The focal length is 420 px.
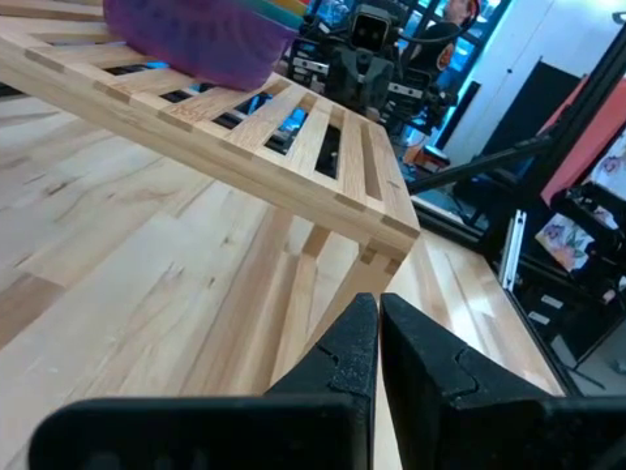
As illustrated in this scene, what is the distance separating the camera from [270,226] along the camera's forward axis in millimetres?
516

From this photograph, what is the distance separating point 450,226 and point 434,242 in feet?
0.329

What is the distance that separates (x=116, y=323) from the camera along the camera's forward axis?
11.64 inches

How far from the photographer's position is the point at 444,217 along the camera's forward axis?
854 millimetres

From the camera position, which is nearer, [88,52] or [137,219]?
[88,52]

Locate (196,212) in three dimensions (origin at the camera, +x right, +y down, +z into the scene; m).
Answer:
(-0.126, -0.025, 0.468)

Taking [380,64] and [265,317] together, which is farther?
[380,64]

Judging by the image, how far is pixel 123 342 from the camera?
0.284 m

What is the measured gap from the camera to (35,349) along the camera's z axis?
9.99 inches

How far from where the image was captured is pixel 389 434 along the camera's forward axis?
0.314 metres

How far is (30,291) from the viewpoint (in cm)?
28.6

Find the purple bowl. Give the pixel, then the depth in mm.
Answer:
(200,38), 231 mm

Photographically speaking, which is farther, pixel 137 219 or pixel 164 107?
pixel 137 219

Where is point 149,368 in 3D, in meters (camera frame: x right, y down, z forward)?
(-0.104, 0.085, 0.274)

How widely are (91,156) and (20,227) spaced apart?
163mm

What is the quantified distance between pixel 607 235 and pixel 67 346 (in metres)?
0.905

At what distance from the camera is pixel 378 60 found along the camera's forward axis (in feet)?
1.696

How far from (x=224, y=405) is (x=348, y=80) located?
52.2 cm
